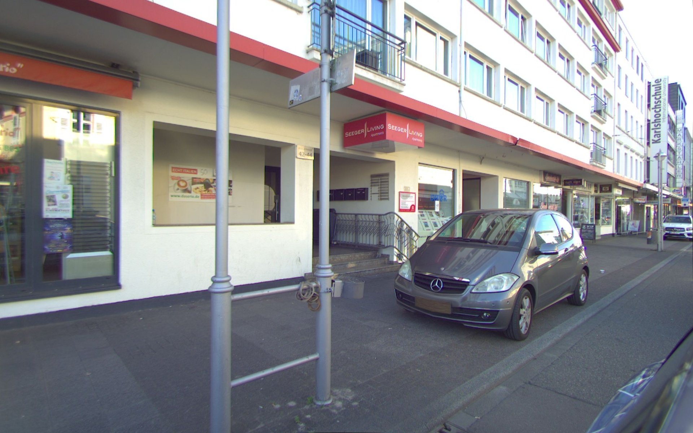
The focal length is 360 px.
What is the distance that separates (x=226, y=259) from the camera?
19.8 ft

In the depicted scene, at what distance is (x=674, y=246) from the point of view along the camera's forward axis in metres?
17.3

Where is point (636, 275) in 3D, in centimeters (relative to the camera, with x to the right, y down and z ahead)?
(725, 151, 881)

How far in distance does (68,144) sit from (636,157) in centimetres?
3842

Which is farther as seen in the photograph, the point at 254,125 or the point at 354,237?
the point at 354,237

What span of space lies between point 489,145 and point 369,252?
497 cm

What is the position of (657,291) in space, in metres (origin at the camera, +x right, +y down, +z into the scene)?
(6.35, 1.53, 7.21)

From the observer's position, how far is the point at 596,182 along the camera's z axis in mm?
21085

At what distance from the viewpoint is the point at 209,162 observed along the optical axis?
25.9ft

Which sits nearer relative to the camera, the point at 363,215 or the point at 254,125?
the point at 254,125

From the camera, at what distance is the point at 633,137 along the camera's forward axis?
29.1 meters

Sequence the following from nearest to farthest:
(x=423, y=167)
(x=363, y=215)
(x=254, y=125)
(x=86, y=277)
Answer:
(x=86, y=277) < (x=254, y=125) < (x=363, y=215) < (x=423, y=167)

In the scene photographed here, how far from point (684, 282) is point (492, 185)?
6.20 metres

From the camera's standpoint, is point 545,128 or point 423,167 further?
point 545,128

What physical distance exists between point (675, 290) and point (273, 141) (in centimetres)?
854

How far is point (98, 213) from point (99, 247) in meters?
0.45

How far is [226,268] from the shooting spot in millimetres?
6042

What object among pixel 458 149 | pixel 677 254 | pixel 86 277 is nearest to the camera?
pixel 86 277

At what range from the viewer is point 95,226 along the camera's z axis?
497cm

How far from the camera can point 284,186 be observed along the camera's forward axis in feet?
23.8

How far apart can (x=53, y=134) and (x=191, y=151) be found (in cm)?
762

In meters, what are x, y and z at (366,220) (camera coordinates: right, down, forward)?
(0.66, 0.21, 9.60)

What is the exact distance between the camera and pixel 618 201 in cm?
3054
